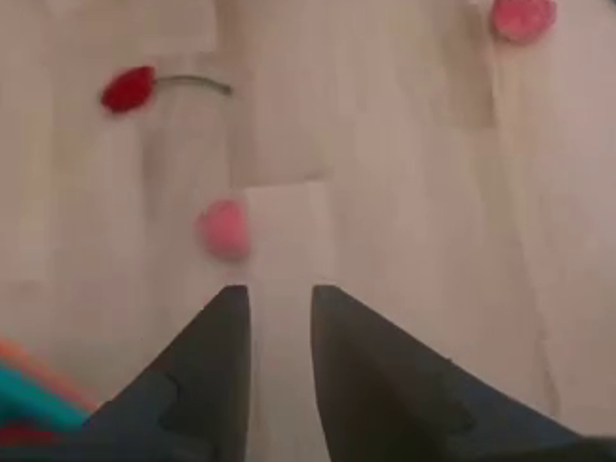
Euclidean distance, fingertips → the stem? ~23.7 centimetres
